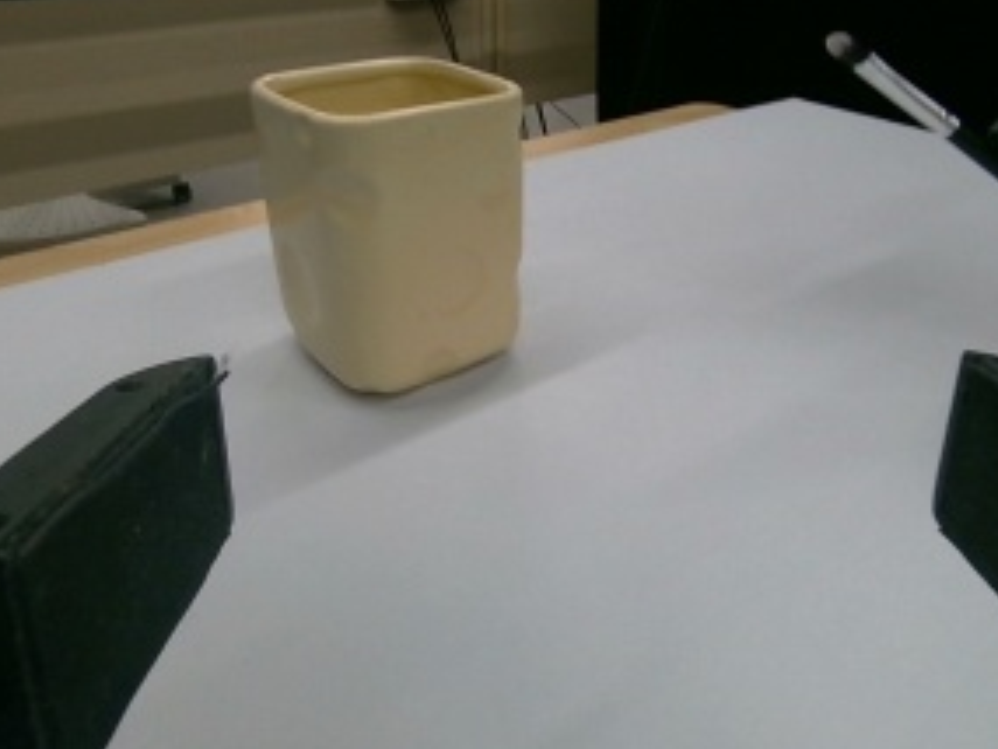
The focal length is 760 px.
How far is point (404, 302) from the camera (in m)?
0.274
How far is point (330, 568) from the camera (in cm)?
22.3
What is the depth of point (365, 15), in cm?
150.0
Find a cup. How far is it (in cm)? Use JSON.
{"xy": [390, 148], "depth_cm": 24.3}
